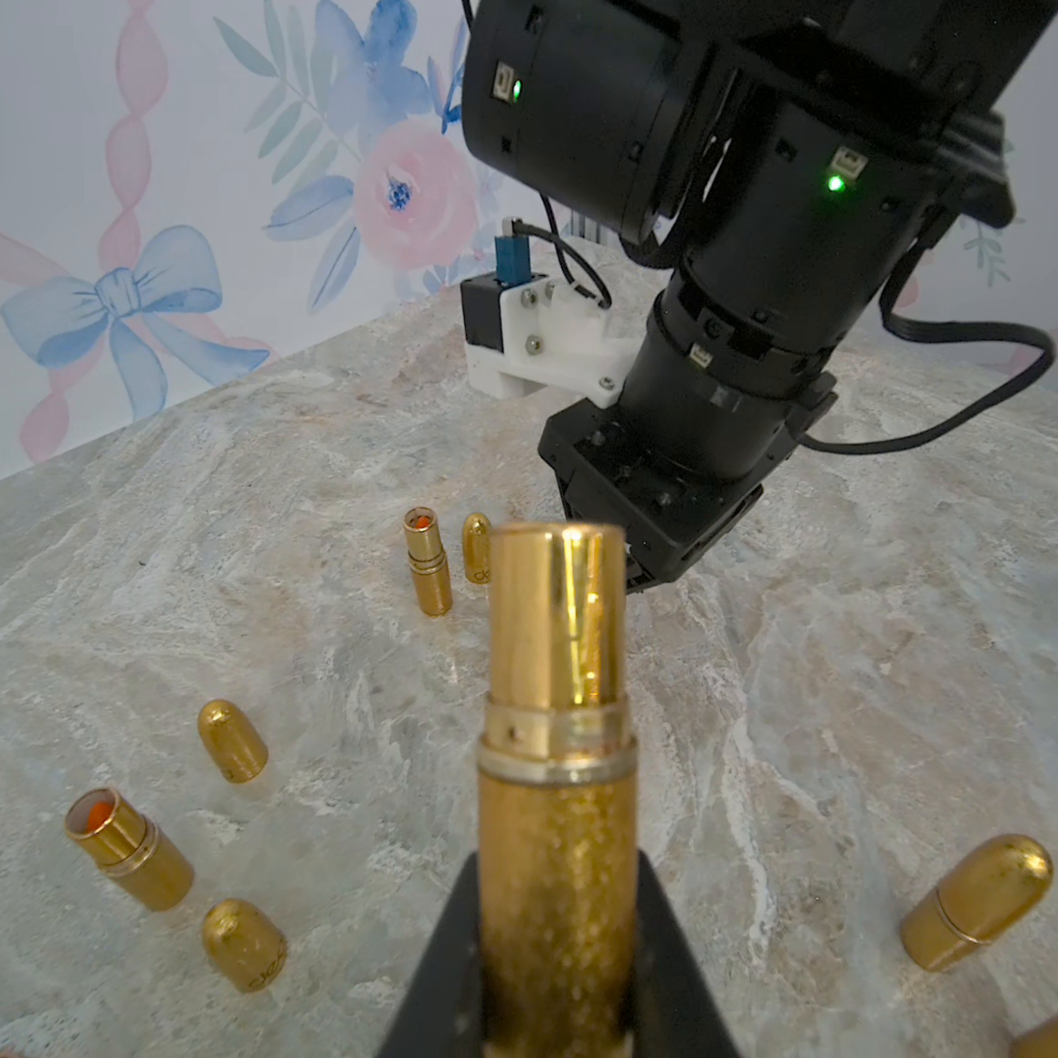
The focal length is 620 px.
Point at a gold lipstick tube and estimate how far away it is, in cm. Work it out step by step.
Position in the image: (555, 745)
Endpoints: (480, 793), (635, 793)
Size in the image = 635 - 480 = 155 px
Real size ≈ 1.7 cm
Depth = focal length * real size / size in the image = 620 * 1.7 / 155 = 6.8 cm
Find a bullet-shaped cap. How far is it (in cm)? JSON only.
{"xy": [999, 878], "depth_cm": 18.0}
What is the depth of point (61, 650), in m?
0.322
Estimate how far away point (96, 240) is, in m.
0.427
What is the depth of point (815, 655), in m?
0.315
